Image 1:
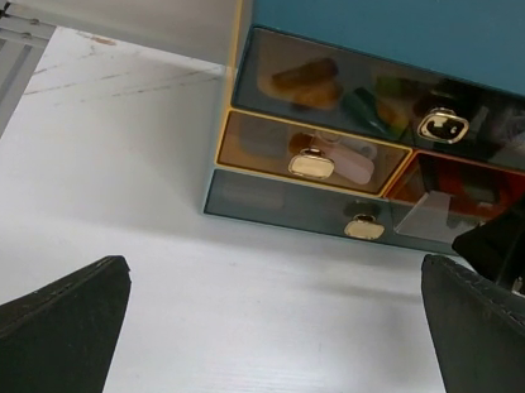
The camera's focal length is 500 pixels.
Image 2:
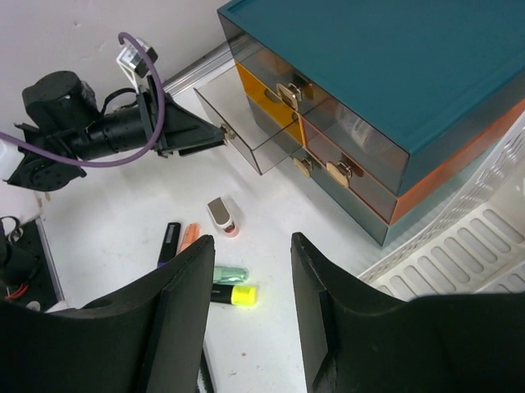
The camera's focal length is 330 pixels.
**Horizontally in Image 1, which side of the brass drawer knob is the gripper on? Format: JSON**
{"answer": "left"}

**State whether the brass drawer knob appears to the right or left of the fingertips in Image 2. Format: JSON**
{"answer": "right"}

